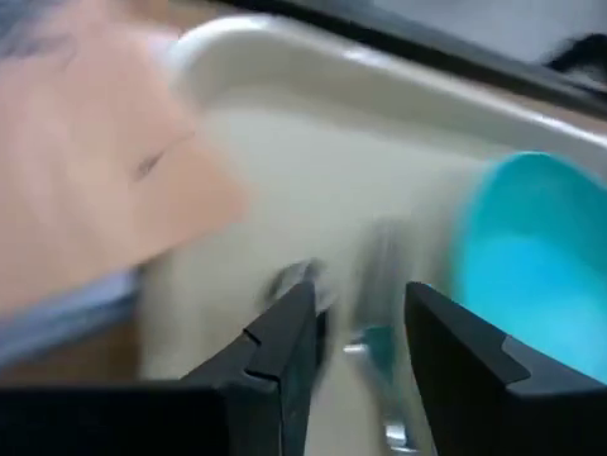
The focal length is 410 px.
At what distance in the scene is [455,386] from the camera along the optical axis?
0.071 metres

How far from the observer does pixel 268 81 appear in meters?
0.209

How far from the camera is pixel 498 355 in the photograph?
2.55 inches

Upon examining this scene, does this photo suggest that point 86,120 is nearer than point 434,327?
No

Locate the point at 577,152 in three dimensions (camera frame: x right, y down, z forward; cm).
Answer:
(23.0, -6.3, 32.7)

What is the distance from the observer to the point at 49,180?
139 mm

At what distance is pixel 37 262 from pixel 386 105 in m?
0.192

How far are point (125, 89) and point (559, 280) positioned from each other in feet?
0.875

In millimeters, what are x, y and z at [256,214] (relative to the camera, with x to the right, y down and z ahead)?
(-20, -6, 175)

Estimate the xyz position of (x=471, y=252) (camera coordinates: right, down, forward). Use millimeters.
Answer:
(95, 14, 225)

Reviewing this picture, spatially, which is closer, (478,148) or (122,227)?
(122,227)

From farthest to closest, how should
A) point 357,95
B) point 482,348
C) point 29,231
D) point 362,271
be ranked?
point 357,95
point 362,271
point 29,231
point 482,348

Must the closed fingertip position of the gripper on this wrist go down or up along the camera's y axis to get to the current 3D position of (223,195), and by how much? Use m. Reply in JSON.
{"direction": "up", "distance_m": 0.033}

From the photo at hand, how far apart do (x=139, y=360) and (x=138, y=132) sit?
0.083m

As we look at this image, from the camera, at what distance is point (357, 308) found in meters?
0.177

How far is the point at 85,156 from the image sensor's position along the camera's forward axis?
14.8cm

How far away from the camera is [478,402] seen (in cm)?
6.3

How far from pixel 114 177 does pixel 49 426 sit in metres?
0.126

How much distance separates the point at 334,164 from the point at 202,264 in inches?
3.40

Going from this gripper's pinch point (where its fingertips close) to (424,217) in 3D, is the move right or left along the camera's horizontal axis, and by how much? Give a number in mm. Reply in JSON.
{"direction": "right", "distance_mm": 48}

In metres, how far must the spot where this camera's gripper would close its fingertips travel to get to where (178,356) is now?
0.069

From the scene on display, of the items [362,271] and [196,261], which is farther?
[362,271]

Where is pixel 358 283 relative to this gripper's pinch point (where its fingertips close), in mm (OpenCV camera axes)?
(7, 5, 74)

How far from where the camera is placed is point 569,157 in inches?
12.93

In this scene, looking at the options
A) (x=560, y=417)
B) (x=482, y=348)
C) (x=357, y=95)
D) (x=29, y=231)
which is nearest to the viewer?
(x=560, y=417)

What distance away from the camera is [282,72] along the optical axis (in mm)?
214

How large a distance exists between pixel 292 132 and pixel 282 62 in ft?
0.130
